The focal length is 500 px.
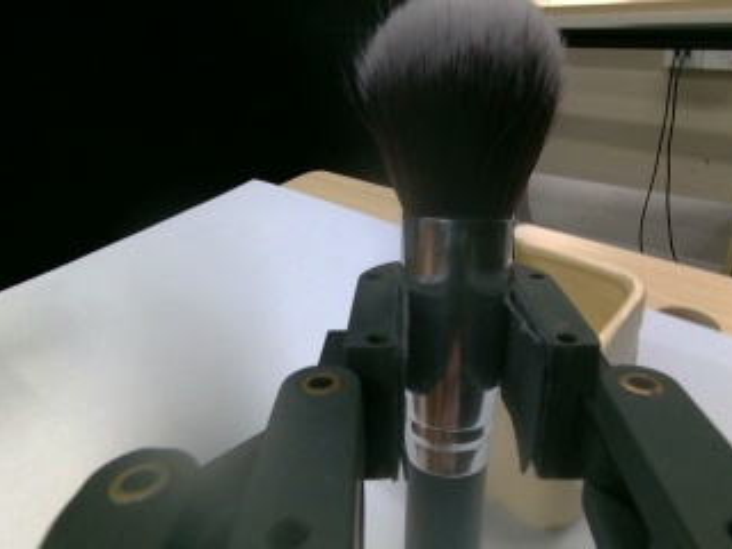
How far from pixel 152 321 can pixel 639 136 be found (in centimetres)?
132.6

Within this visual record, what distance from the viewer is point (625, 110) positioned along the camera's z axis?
1.284 m

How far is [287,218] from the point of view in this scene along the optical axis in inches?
22.62

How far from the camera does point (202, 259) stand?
20.63 inches

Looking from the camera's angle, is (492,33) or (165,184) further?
(165,184)

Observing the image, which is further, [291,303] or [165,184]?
[165,184]

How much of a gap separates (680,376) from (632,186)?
1270mm

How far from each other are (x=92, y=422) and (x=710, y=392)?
15.67 inches

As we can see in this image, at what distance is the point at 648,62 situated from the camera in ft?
3.902

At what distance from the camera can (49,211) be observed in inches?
43.33

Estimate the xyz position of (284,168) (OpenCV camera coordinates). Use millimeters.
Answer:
(-239, -319, 1513)

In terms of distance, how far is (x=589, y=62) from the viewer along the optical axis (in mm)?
1288

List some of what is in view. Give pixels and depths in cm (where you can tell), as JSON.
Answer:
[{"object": "metal ferrule", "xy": [460, 268], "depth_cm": 7.8}, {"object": "bristles", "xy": [460, 108]}]

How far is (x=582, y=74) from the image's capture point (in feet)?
4.328

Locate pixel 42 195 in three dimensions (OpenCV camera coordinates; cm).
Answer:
(-66.9, -16.4, 108.1)

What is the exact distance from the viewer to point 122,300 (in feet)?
1.586

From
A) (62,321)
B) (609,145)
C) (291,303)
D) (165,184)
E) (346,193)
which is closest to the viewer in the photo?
(291,303)

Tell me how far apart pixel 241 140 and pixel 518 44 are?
55.12 inches
